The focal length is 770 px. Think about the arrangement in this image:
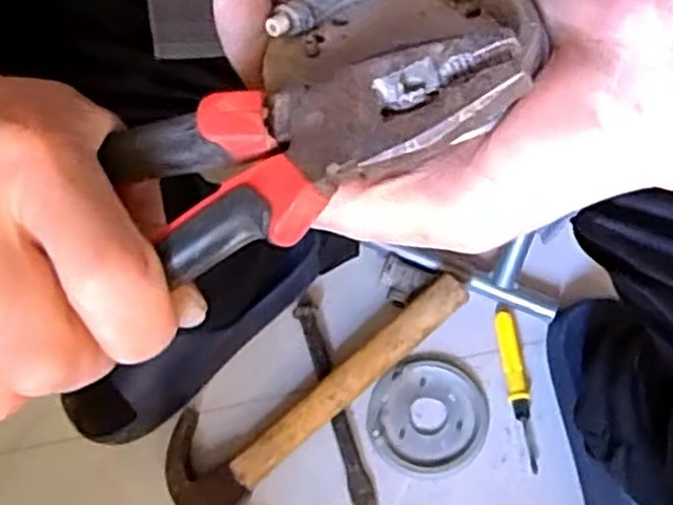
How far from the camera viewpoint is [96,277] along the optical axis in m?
0.19

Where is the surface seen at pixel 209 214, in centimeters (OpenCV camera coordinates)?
(-3.4, -1.0, 21.1)

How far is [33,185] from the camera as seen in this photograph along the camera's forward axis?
0.20 meters

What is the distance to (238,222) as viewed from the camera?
207mm

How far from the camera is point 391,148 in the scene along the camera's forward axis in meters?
0.20

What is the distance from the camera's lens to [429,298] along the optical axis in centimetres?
66.6

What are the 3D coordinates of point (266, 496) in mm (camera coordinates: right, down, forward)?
(-56, 204, 644)

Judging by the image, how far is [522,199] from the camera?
20.7 centimetres

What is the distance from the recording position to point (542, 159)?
7.93 inches

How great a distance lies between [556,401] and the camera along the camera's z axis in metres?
0.66

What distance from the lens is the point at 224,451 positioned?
0.66 meters
